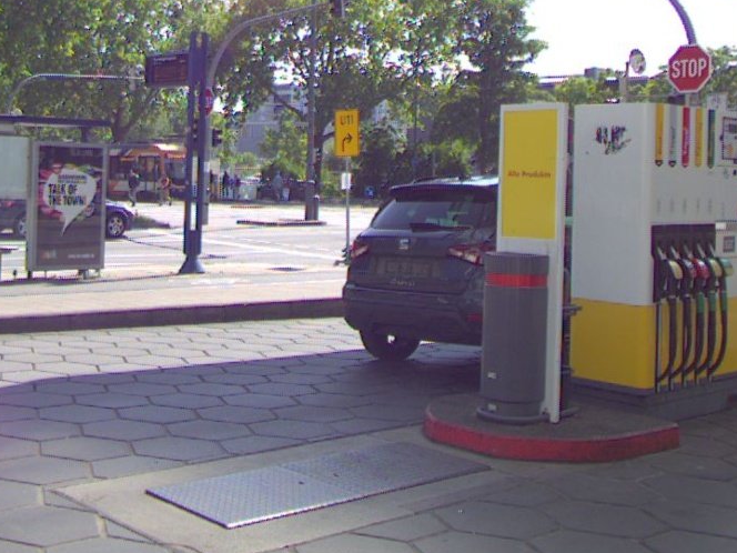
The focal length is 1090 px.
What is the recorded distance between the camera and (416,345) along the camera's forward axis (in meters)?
9.81

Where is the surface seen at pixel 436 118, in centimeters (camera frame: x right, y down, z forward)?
(423, -1005, 7342)

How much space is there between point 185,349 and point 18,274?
21.4 feet

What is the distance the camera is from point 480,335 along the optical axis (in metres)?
6.39

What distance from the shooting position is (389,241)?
863 cm

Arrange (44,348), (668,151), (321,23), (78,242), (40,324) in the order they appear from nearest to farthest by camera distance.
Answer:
(668,151), (44,348), (40,324), (78,242), (321,23)

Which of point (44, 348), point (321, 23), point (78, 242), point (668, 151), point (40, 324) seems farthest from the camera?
point (321, 23)

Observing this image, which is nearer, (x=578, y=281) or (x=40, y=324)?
(x=578, y=281)

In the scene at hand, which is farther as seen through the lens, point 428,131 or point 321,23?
point 428,131

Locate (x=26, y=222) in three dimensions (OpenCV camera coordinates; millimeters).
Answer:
(-5019, -715, 15494)

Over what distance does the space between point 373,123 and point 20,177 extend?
212ft

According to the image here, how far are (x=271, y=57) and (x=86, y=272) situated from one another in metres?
60.3

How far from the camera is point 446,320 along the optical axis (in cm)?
824

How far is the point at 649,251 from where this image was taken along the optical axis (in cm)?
720

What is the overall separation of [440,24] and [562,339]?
2658 inches

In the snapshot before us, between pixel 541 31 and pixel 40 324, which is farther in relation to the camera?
pixel 541 31

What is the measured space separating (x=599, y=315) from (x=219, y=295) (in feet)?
18.3

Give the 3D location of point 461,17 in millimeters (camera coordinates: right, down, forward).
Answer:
(5805, -16125, 72103)

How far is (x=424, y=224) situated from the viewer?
28.1ft

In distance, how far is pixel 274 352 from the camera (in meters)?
9.09

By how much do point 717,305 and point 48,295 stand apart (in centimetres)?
737

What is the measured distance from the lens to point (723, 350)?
8012 mm

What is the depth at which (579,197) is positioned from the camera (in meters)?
7.32
